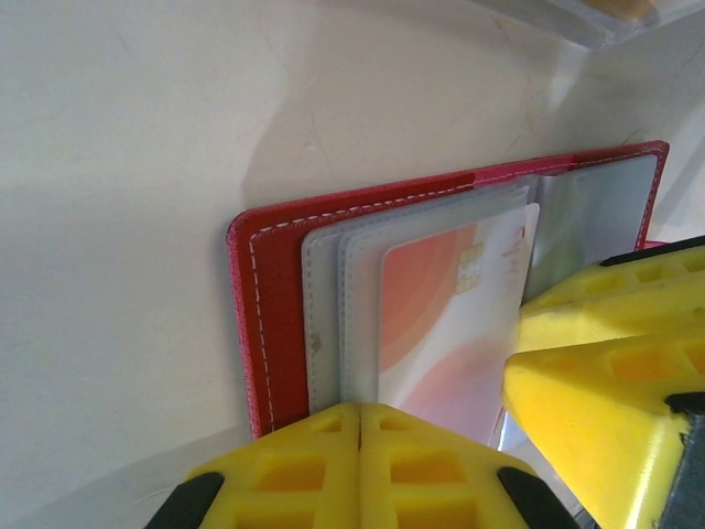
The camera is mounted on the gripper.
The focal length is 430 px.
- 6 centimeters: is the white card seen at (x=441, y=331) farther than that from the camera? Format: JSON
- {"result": true}
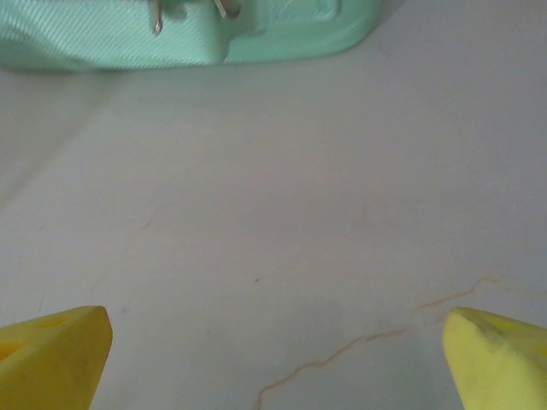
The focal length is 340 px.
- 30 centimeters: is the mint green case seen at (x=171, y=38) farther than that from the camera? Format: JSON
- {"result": false}
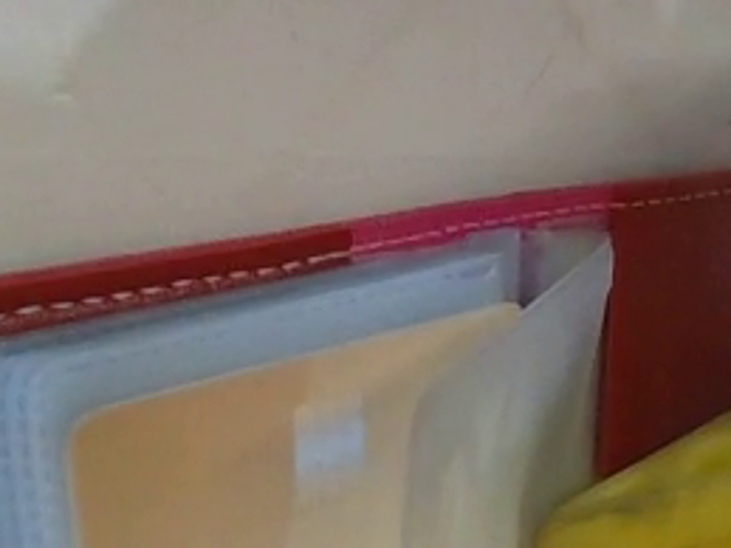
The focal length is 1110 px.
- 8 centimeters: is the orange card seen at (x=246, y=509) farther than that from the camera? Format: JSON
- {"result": true}
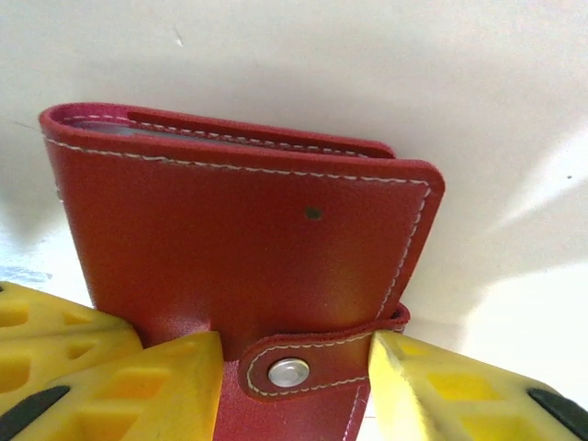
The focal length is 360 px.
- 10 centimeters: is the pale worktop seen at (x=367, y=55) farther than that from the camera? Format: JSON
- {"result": false}
